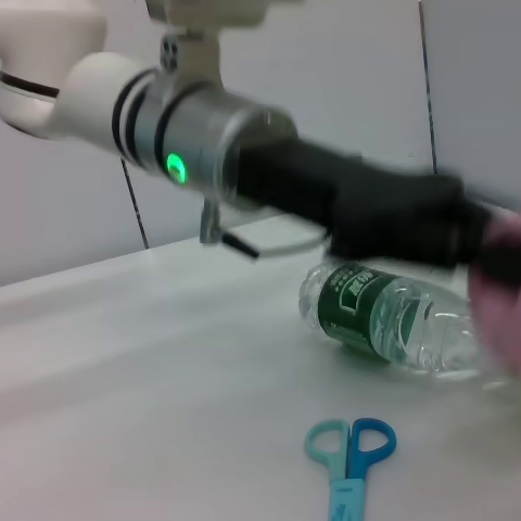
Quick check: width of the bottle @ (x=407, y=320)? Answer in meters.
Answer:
0.057
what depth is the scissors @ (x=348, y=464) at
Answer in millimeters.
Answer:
372
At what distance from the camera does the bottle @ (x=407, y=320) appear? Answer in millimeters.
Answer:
421
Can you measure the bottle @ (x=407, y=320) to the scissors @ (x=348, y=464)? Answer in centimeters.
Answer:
9.9
